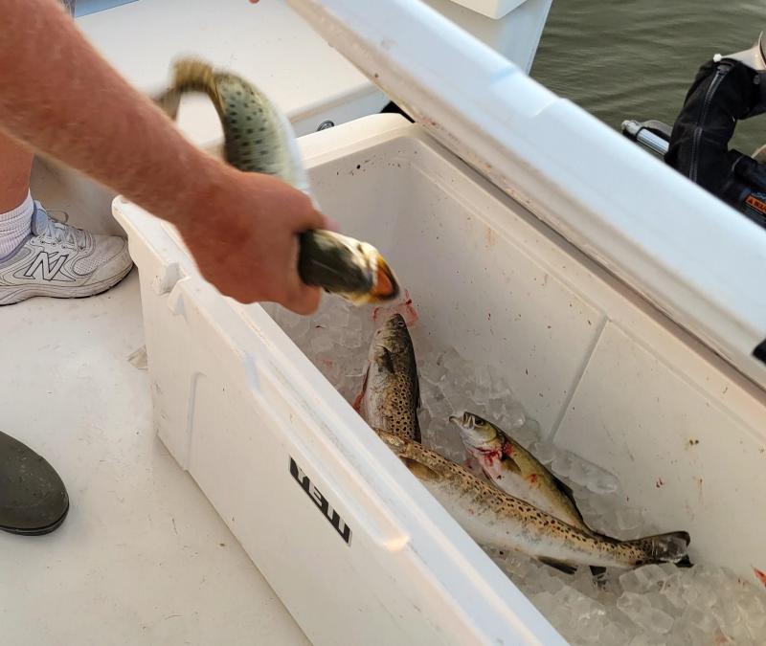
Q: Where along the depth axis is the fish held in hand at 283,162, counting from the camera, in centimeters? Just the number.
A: 108.8
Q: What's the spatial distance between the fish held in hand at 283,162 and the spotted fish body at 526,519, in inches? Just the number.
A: 17.8
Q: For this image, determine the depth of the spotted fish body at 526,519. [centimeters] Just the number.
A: 120.4
